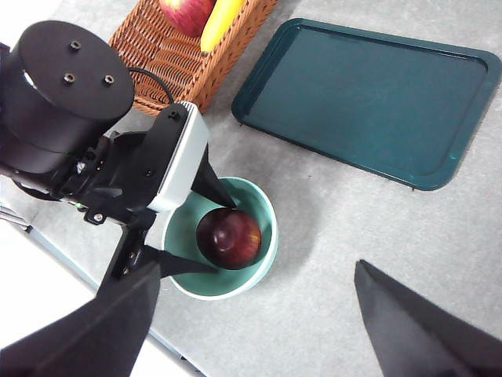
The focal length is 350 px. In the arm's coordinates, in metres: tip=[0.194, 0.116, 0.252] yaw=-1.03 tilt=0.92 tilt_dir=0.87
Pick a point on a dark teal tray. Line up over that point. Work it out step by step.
Dark teal tray: pixel (389, 105)
Going straight down, the gripper lands at: (355, 333)
Error right in the image ≈ 0.064 m
Error up in the image ≈ 0.224 m
Image right, in the arm's axes = (cos(yaw), sin(yaw)) = (cos(-1.03), sin(-1.03)) = (0.515, -0.857)
Image up, in the arm's axes = (-sin(yaw), cos(yaw)) = (0.857, 0.515)
Move = error right × image right + error up × image up = 0.064 × (0.515, -0.857) + 0.224 × (0.857, 0.515) = (0.225, 0.061) m
New position = tip + move = (0.194, 0.116) + (0.225, 0.061) = (0.419, 0.177) m
Length of the move = √(0.225² + 0.061²) = 0.233 m
Lined up before the move (within 0.02 m)? 0.233 ≥ 0.02, so no
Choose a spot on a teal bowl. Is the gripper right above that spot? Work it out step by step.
Teal bowl: pixel (227, 283)
Going straight down, the gripper lands at: (355, 333)
Error right in the image ≈ -0.106 m
Error up in the image ≈ 0.043 m
Image right, in the arm's axes = (cos(yaw), sin(yaw)) = (cos(-1.03), sin(-1.03)) = (0.515, -0.857)
Image up, in the arm's axes = (-sin(yaw), cos(yaw)) = (0.857, 0.515)
Move = error right × image right + error up × image up = -0.106 × (0.515, -0.857) + 0.043 × (0.857, 0.515) = (-0.018, 0.113) m
New position = tip + move = (0.194, 0.116) + (-0.018, 0.113) = (0.176, 0.229) m
Length of the move = √((-0.018)² + 0.113²) = 0.114 m
Lined up (within 0.02 m)? 0.114 ≥ 0.02, so no
